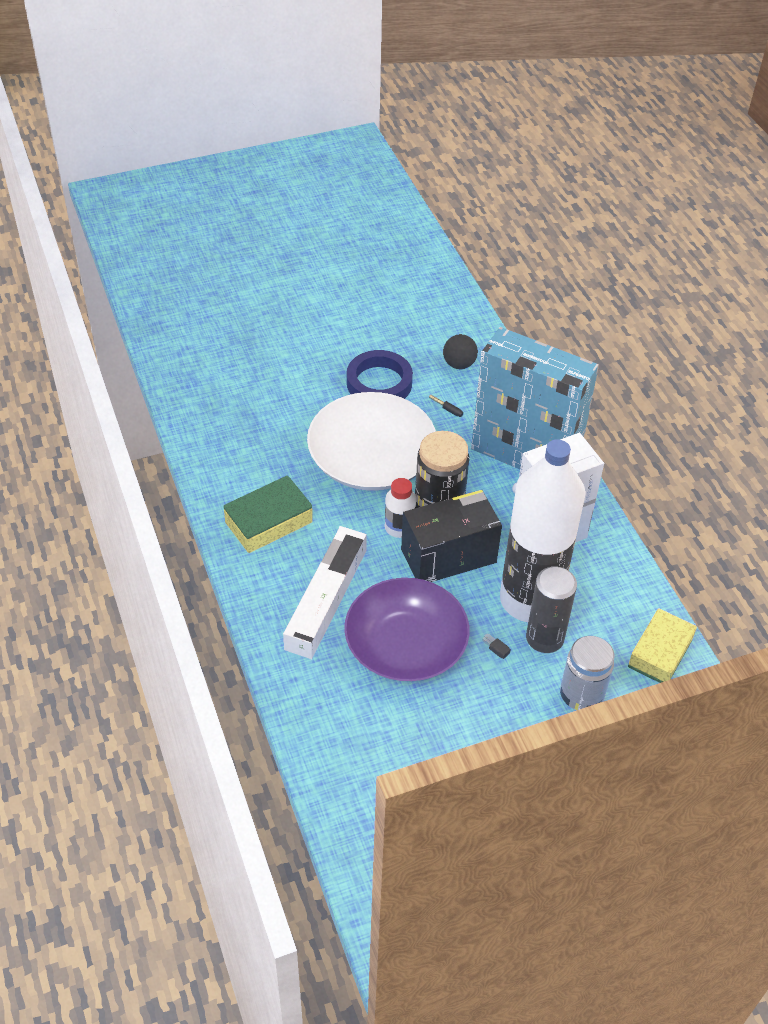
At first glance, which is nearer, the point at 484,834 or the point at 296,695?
the point at 484,834

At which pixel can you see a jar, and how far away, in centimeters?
(587, 672), 163.5 centimeters

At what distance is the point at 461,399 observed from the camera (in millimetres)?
2073

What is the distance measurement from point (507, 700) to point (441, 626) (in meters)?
0.141

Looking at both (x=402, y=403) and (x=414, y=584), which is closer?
(x=414, y=584)

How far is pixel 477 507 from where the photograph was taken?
181.4 centimetres

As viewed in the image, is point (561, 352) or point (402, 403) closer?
point (561, 352)

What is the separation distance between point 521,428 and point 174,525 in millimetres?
1203

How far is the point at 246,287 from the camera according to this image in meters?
2.235

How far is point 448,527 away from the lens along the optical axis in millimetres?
1790

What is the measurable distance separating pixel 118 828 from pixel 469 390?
107.2cm

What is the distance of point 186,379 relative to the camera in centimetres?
208.8

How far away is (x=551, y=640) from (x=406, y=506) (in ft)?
0.931

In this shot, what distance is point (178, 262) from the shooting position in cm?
227.4

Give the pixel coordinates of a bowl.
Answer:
[368, 439]

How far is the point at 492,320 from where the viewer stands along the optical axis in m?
2.195

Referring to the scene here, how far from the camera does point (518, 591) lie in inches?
69.09

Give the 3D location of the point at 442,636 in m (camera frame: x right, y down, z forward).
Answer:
(0.080, 0.171, 1.772)

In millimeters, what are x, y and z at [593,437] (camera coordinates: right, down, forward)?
(503, -179, 3100)
